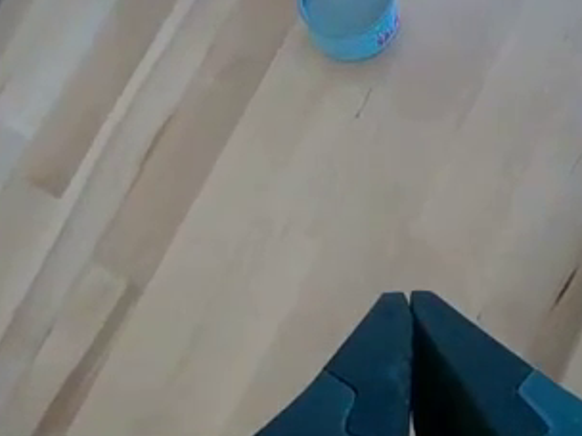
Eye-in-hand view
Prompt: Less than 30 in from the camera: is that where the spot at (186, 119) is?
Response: Yep.

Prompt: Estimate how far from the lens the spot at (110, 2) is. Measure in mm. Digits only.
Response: 487

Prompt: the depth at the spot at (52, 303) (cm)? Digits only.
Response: 44.1

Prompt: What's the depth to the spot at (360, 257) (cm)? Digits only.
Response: 39.1

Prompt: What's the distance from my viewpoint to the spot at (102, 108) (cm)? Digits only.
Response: 46.7

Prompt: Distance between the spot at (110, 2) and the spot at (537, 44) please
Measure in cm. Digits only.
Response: 31.8

